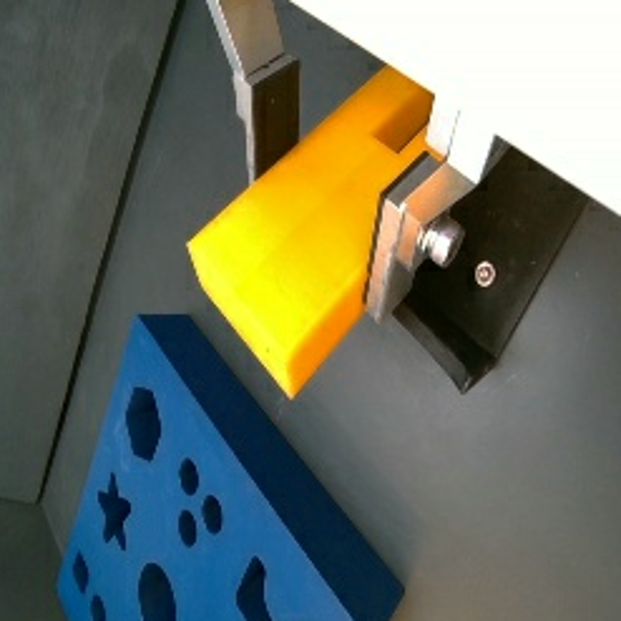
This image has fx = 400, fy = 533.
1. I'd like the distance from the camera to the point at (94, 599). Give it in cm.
32.5 centimeters
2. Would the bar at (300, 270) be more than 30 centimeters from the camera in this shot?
no
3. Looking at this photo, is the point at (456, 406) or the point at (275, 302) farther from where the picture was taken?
the point at (456, 406)
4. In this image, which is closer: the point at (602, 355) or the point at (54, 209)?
the point at (602, 355)
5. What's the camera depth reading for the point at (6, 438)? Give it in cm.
43.3 centimeters
